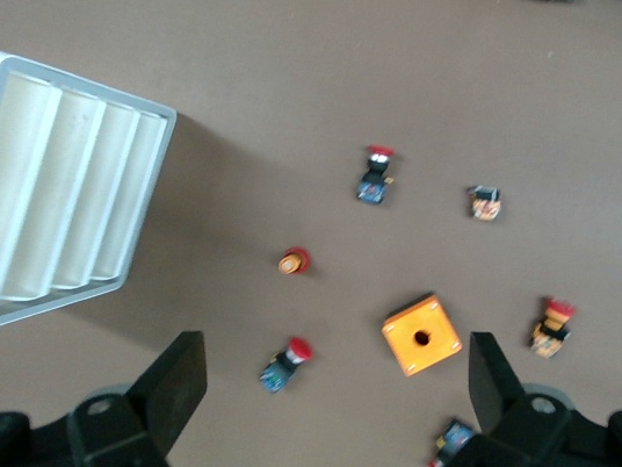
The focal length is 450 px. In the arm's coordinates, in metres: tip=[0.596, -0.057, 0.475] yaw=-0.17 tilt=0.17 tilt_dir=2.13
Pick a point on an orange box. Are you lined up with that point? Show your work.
Orange box: pixel (419, 332)
Spot straight below the gripper: (407, 249)
Gap right in the picture ≈ 0.017 m
Gap up in the picture ≈ -0.104 m
Picture right, in the arm's axes = (cos(yaw), sin(yaw)) = (cos(-0.17), sin(-0.17)) = (0.986, -0.169)
Picture up, in the arm's axes = (-sin(yaw), cos(yaw)) = (0.169, 0.986)
Move = gap right × picture right + gap up × picture up = 0.017 × (0.986, -0.169) + (-0.104) × (0.169, 0.986) = (-0.001, -0.105) m
Goal = tip + move = (0.596, -0.057) + (-0.001, -0.105) = (0.595, -0.162) m
Distance to move = √((-0.001)² + (-0.105)²) = 0.105 m
Lined up (within 0.02 m)? 0.105 ≥ 0.02, so no
